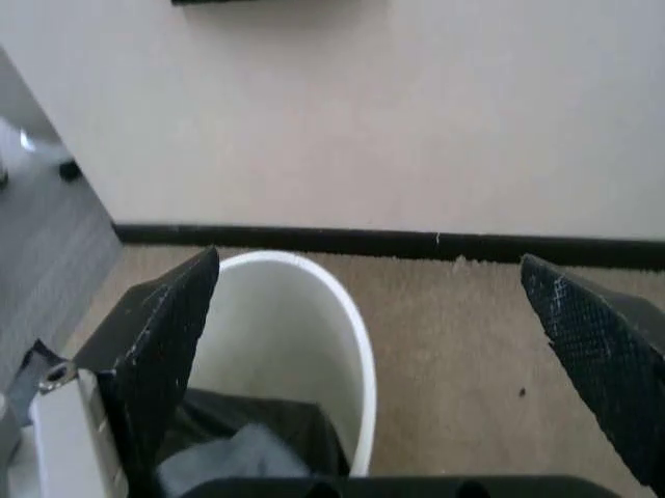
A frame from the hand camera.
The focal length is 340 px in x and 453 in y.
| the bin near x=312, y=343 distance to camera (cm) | 45.0 |
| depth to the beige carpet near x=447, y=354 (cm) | 58.4 |
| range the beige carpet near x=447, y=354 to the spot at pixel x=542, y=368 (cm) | 14.9 |
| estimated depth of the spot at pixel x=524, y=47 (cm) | 44.1 |
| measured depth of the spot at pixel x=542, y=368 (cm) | 54.2 |
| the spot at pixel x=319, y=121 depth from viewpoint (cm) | 57.3 |
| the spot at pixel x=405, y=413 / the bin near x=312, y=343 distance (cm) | 20.4 |
